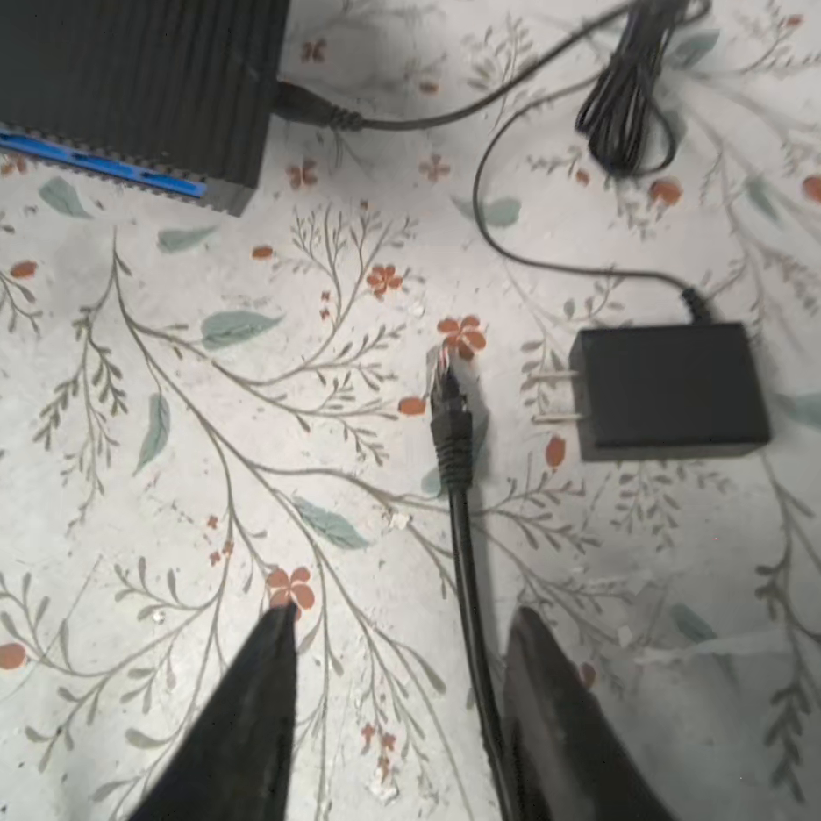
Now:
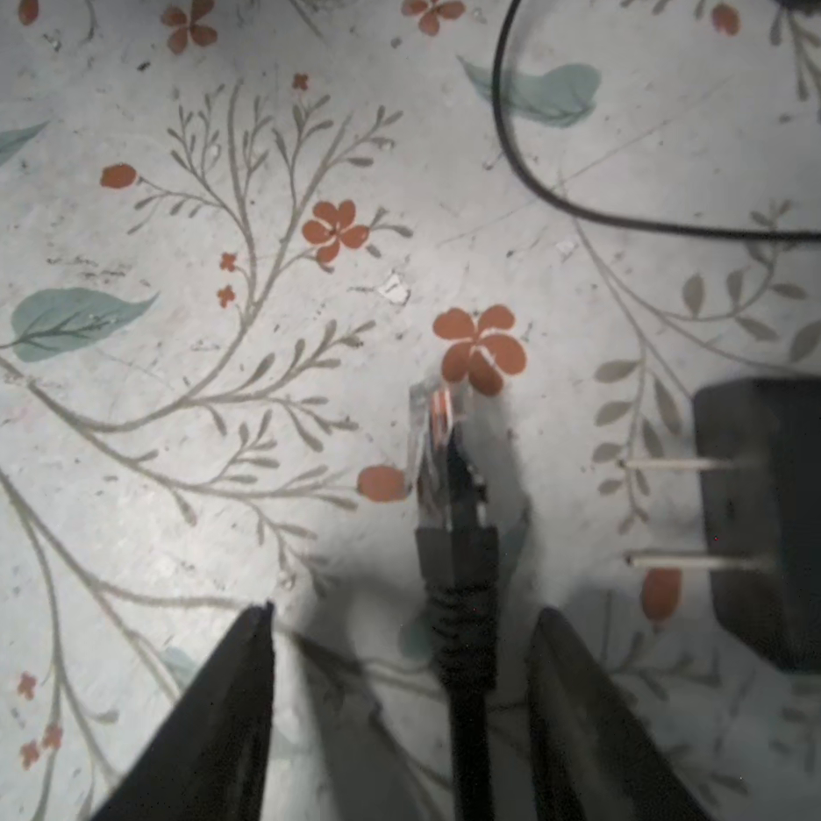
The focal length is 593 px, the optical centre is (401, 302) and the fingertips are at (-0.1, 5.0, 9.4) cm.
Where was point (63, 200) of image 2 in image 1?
[230, 265]
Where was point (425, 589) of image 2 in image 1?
[436, 451]
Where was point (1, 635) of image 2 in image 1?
[196, 496]
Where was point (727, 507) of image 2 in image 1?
[578, 395]
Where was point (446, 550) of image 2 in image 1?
[447, 421]
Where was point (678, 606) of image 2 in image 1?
[564, 458]
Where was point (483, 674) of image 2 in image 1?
[465, 478]
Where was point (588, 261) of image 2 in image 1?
[516, 293]
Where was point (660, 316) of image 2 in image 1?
[552, 319]
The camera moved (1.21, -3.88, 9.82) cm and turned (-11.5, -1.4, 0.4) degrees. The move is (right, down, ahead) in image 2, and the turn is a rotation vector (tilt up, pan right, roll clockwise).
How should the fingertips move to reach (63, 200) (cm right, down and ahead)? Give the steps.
In image 1: (230, 265)
Lens distortion: small
Corrected for the turn = (230, 265) rotated by (11.5, 1.4, -0.4) degrees = (240, 144)
Disparity in x = 240 - 63 = 177 px
Pixels from centre = 240 - 401 = -161 px
Depth = (focal length * move right - pixels from centre * move ahead) / disparity = (593 * 1.21 - (-161) * 9.82) / 177 = (717.53 - (-1581.02)) / 177 = 2298.55 / 177 = 13.0 cm
Right of the camera = (x - centre x) * depth / focal length = (63 - 401) * 13.0 / 593 = -7.4 cm
Down from the camera = (y - centre y) * depth / focal length = (200 - 302) * 13.0 / 593 = -2.2 cm
Offset = (right, down, depth) - fingertips = (-7.4, -2.2, 13.0) - (-0.1, 5.0, 9.4) = (-7.3, -7.2, 3.6) cm
Between the fingers? no
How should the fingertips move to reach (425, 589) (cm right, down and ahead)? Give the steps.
In image 1: (436, 451)
Lens distortion: small
Corrected for the turn = (436, 451) rotated by (11.5, 1.4, -0.4) degrees = (450, 329)
Disparity in y = 329 - 589 = -260 px
Pixels from centre = 329 - 302 = 27 px
Depth = (focal length * move down - pixels from centre * move ahead) / disparity = (593 * (-3.88) - 27 * 9.82) / (-260) = (-2300.84 - 265.14) / (-260) = -2565.98 / (-260) = 9.9 cm
Right of the camera: about 0.4 cm
Down from the camera: about 4.5 cm
Offset = (right, down, depth) - fingertips = (0.4, 4.5, 9.9) - (-0.1, 5.0, 9.4) = (0.5, -0.5, 0.5) cm
Between the fingers? maybe
